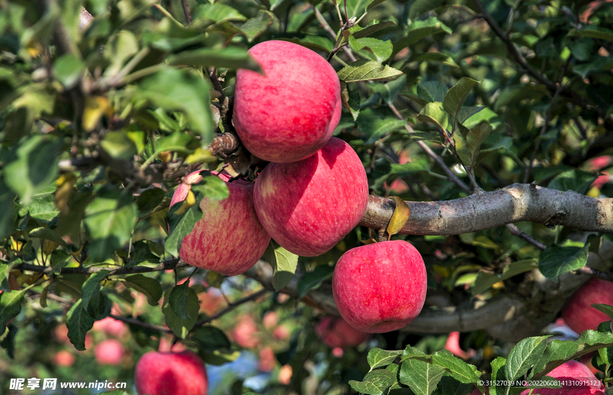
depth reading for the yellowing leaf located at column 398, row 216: 19.5 inches.
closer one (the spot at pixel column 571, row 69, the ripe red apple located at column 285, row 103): The ripe red apple located at column 285, row 103.
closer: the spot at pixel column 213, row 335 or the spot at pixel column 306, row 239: The spot at pixel column 306, row 239.
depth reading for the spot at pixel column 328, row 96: 16.1 inches.
